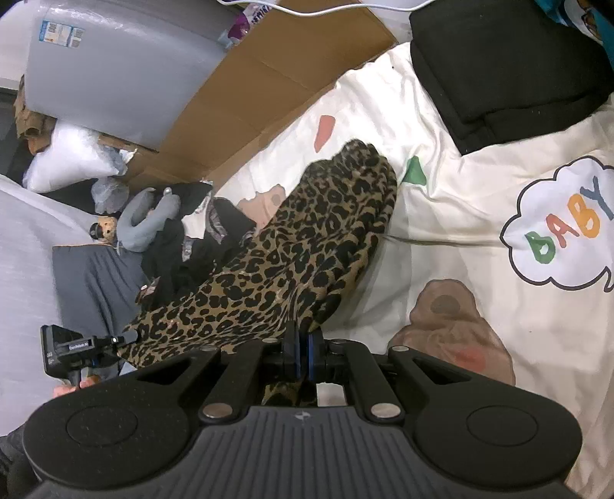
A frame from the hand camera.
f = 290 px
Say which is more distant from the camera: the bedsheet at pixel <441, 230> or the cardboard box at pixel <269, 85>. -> the cardboard box
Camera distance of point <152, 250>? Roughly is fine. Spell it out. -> eight hundred eighty-five millimetres
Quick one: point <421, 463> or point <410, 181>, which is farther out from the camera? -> point <410, 181>
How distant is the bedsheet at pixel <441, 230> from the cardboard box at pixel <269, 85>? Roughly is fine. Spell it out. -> five hundred nineteen millimetres
